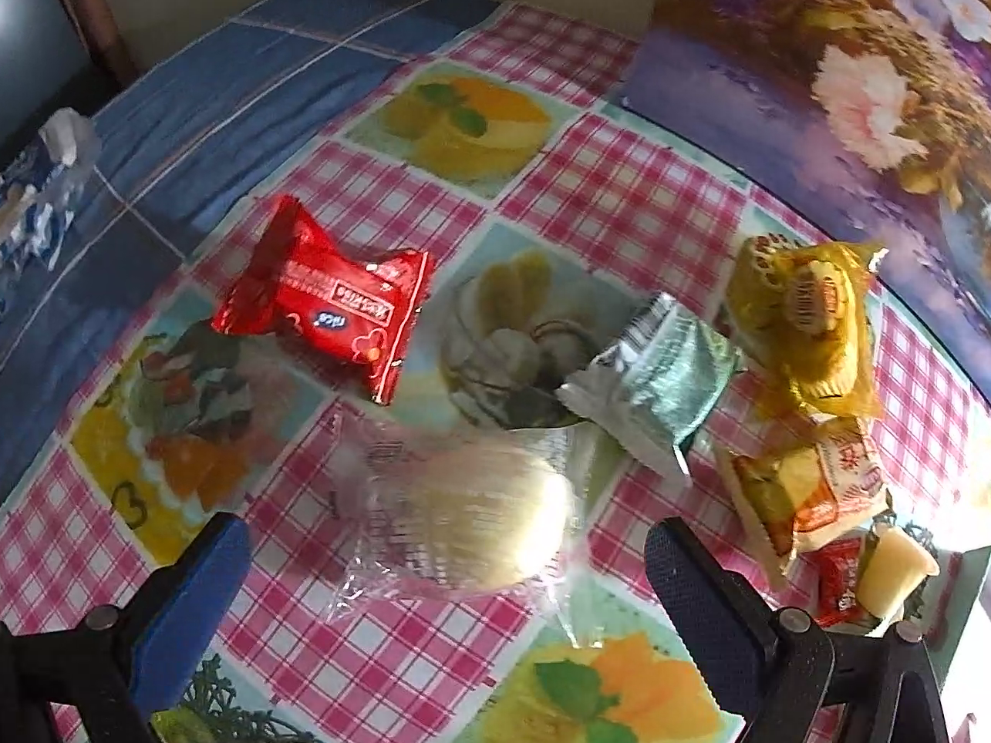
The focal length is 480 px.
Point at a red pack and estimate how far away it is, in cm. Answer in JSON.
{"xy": [352, 310], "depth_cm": 18.7}
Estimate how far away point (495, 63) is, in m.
0.301
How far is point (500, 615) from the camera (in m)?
0.170
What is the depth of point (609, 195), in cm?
24.6
